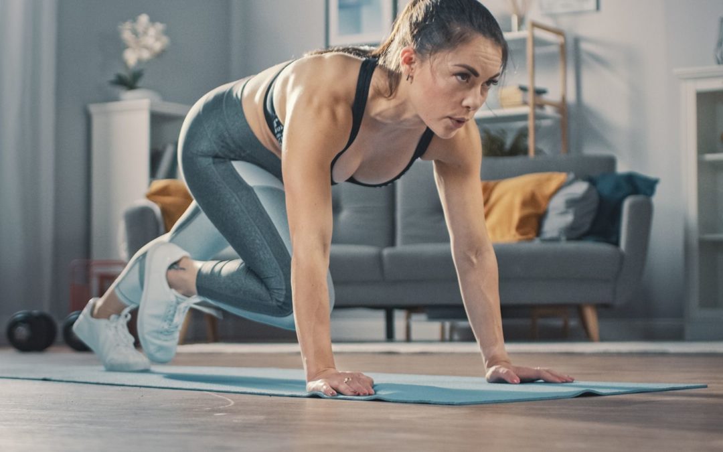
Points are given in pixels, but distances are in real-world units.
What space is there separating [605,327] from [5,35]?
130 inches

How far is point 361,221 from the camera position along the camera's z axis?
454 cm

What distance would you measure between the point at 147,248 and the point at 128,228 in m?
2.13

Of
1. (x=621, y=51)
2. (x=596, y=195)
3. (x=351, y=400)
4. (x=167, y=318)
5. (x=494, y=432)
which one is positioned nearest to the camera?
(x=494, y=432)

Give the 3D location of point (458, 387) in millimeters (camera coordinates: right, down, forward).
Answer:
(167, 278, 1666)

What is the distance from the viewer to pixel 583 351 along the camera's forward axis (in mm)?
3166

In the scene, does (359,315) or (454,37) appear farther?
(359,315)

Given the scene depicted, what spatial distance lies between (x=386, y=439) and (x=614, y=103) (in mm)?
4421

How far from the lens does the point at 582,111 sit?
5.18 metres

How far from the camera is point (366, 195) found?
4590mm

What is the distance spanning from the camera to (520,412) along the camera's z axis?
125 cm

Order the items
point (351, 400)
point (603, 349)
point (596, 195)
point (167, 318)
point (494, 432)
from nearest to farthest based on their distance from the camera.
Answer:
point (494, 432)
point (351, 400)
point (167, 318)
point (603, 349)
point (596, 195)

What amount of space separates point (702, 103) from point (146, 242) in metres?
2.62

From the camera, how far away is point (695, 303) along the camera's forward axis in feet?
14.3

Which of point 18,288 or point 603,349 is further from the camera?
point 18,288

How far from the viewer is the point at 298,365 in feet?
8.75

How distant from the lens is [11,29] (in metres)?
4.73

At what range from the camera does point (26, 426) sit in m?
1.15

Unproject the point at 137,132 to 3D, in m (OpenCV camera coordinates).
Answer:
(-1.17, -0.49, 5.08)

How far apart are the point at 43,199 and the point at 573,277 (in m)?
2.63

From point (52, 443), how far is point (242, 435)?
0.19 m

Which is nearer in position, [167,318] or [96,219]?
[167,318]

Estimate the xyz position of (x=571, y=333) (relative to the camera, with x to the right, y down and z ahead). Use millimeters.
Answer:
(1036, 532, 4777)
